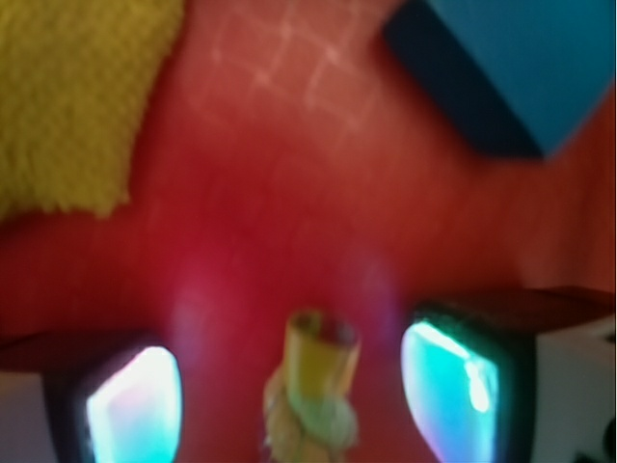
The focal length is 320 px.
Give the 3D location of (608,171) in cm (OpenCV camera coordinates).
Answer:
(6.7, -1.4, 6.0)

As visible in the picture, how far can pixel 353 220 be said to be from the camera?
2.39 inches

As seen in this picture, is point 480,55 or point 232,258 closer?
point 480,55

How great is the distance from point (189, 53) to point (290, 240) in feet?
0.123

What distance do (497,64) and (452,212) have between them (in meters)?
0.028

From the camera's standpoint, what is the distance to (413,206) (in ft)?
0.199

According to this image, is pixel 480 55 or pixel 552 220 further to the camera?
pixel 552 220

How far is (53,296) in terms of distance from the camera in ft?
0.203

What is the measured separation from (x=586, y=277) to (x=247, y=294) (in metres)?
0.075

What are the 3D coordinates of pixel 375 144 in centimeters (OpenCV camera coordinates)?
(1.5, -1.7, 5.8)

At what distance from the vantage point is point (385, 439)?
0.071 metres

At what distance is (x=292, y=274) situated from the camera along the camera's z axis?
6.3cm

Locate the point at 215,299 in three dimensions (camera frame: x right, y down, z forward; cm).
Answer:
(-1.5, 1.3, 6.3)

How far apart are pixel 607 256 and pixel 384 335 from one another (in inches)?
2.15

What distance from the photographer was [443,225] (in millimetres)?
62

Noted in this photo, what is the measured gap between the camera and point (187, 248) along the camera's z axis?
0.061 meters

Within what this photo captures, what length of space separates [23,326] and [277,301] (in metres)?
0.055

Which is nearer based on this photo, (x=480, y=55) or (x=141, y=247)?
(x=480, y=55)

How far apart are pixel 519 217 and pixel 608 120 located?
29 millimetres

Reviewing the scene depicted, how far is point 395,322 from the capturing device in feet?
0.215

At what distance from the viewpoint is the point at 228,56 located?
53 millimetres
